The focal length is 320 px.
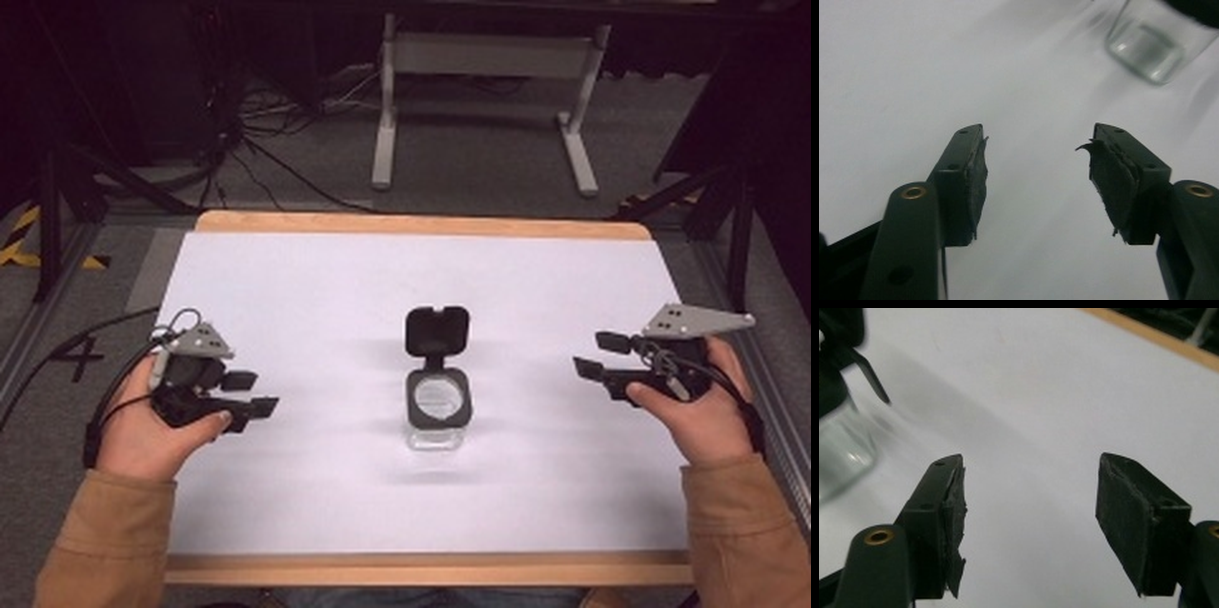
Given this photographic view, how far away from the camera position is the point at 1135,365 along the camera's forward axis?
0.35m

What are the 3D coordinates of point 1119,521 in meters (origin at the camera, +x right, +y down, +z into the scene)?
(0.027, 0.017, 0.086)

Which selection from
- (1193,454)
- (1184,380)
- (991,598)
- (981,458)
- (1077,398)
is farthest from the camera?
(1184,380)

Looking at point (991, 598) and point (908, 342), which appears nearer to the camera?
point (991, 598)

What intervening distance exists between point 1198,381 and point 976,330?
253 mm

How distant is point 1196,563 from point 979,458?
8.14 inches

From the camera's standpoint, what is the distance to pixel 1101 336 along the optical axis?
383 millimetres

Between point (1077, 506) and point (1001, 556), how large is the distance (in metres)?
0.07

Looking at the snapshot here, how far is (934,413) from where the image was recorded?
0.29 m

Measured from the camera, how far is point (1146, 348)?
0.38m

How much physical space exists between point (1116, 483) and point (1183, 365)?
33.5cm

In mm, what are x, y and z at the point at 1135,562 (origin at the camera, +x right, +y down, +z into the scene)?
(28, 25, 78)

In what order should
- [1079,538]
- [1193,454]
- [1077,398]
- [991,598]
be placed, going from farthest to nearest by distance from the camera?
1. [1077,398]
2. [1193,454]
3. [1079,538]
4. [991,598]

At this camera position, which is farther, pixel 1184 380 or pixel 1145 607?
pixel 1184 380

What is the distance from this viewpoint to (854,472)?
0.786ft

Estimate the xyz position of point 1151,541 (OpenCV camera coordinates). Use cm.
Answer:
(2.9, 1.9, 7.2)

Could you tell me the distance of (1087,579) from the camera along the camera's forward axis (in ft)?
0.69

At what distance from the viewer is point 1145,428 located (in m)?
0.30

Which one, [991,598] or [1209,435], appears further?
[1209,435]

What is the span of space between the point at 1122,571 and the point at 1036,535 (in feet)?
0.20

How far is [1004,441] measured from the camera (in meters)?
0.27

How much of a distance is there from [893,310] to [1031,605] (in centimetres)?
37.9

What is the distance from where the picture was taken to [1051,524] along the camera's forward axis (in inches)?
9.09
